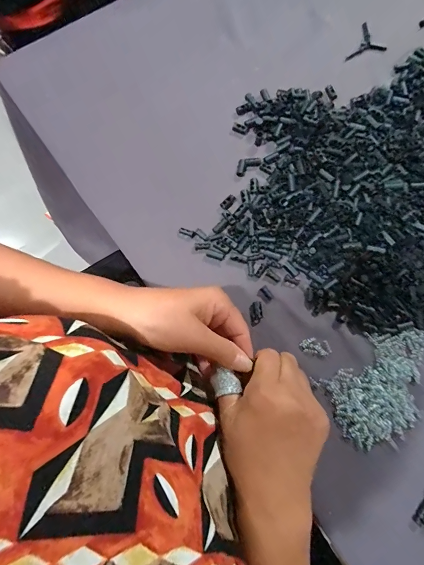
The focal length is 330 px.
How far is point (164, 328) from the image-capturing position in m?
0.264

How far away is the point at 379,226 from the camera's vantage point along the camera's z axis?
351 millimetres

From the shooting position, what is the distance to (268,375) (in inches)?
10.55

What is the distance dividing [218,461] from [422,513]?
0.216 m

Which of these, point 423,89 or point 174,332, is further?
point 423,89

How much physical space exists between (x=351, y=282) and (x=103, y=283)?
9.95 inches

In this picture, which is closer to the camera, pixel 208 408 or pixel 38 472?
pixel 38 472

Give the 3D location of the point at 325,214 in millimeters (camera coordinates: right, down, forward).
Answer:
(125, -75, 357)

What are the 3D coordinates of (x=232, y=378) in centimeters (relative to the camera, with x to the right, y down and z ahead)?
(1.7, 8.4, 28.1)

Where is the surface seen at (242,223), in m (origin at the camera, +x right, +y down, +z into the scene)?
(0.035, -0.067, 0.367)

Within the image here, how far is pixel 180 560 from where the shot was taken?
0.601 ft

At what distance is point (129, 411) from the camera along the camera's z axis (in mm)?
207

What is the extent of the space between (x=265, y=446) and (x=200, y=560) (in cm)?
8.5

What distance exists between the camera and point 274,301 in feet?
1.170

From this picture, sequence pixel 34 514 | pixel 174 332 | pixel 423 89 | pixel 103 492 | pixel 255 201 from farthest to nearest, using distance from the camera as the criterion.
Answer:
1. pixel 423 89
2. pixel 255 201
3. pixel 174 332
4. pixel 103 492
5. pixel 34 514

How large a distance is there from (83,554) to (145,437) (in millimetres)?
63

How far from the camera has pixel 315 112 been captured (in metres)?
0.386

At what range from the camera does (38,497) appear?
162mm

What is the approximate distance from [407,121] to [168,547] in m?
0.491

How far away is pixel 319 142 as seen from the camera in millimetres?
377

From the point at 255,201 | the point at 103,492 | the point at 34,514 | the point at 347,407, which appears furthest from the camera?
the point at 255,201

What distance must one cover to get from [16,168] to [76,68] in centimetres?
89.3

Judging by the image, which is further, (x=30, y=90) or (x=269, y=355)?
(x=30, y=90)
